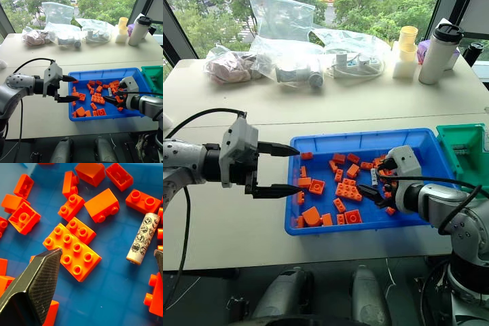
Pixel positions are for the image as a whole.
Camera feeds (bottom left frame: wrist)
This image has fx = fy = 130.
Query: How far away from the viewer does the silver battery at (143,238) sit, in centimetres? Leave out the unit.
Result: 11.9
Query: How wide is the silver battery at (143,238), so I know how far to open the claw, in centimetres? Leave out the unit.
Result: 1.3
